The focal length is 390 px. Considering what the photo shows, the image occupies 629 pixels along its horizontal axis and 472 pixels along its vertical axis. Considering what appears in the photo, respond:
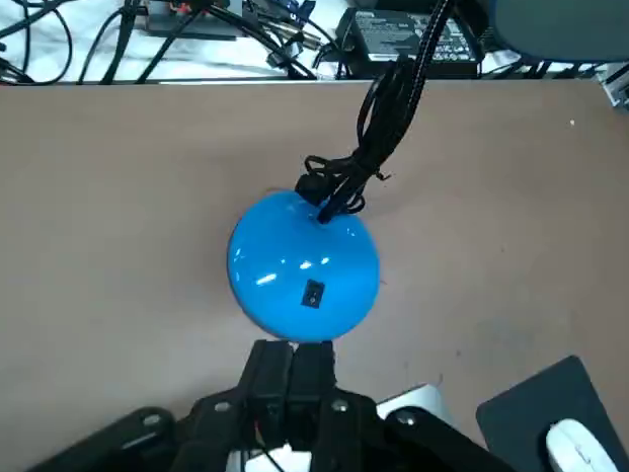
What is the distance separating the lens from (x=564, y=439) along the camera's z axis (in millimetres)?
363

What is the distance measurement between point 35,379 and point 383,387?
25.9cm

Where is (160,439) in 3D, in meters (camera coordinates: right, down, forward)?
(-0.037, 0.049, 0.093)

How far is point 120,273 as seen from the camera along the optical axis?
0.979ft

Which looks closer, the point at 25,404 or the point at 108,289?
the point at 25,404

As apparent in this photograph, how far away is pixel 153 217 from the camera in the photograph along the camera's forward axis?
0.323m

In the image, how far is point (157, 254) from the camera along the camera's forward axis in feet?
1.028

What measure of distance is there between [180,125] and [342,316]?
228mm

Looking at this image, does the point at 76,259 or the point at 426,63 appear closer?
the point at 426,63

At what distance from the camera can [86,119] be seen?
33.3 centimetres

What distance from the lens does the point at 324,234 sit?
362 millimetres

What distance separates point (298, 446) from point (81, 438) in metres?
0.214

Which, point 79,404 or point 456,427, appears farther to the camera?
point 456,427

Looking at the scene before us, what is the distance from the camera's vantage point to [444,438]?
3.52 inches

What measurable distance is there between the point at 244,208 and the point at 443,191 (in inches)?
9.17

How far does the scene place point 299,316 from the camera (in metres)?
0.324

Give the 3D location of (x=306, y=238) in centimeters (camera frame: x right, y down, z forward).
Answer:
(-0.7, 0.2, 35.5)

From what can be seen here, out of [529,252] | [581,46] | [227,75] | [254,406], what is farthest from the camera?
[529,252]

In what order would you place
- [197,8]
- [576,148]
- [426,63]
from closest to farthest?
1. [426,63]
2. [197,8]
3. [576,148]

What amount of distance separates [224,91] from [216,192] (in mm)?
114

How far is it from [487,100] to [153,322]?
0.510 meters

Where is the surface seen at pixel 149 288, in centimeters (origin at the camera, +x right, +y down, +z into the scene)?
(-12.7, 4.0, 30.2)

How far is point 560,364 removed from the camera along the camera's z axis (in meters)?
0.416
